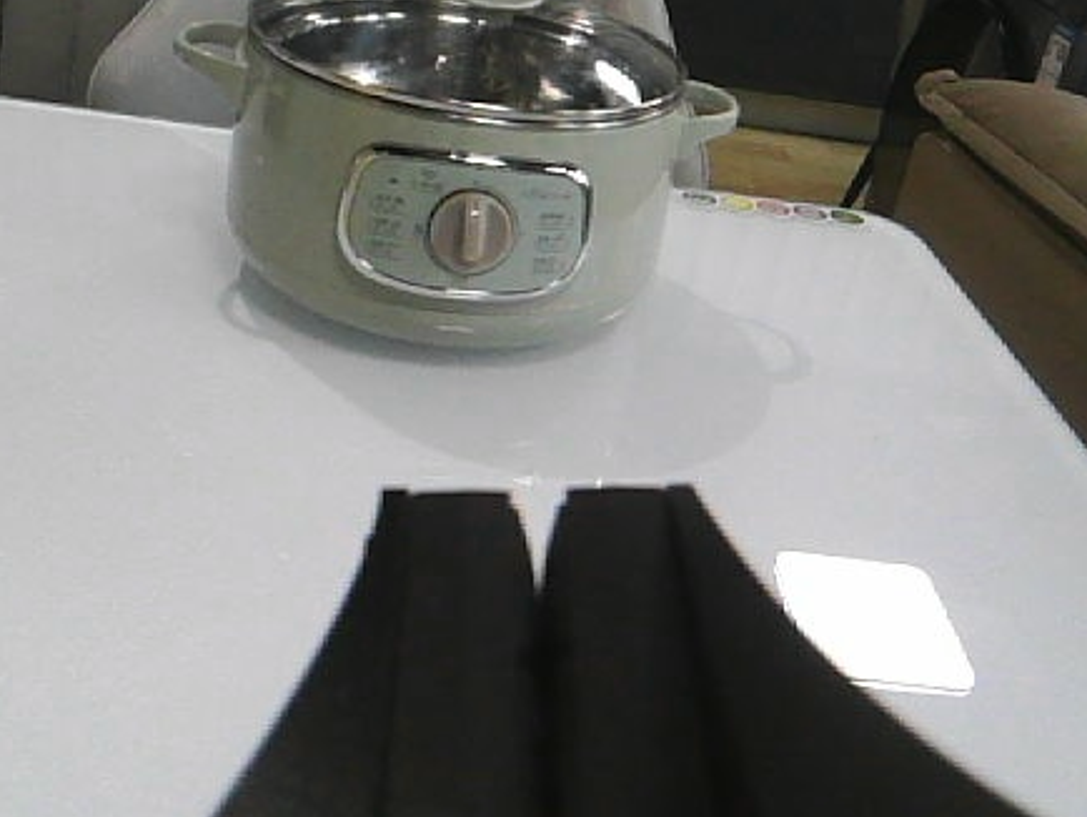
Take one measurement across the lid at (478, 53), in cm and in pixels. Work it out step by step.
Actual size ≈ 22.8 cm
Endpoints: (251, 29), (682, 75)
Apparent size = √((682 − 251)² + (75 − 29)²) = 433 px
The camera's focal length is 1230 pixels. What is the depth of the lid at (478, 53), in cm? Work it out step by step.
Distance from the camera = focal length × actual size / apparent size = 1230 × 22.8 / 433 = 64.8 cm
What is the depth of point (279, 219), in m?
0.617
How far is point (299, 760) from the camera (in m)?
0.078
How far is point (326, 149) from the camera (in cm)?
58.7
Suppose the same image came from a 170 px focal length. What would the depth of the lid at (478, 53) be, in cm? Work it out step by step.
Distance from the camera = focal length × actual size / apparent size = 170 × 22.8 / 433 = 9.0 cm
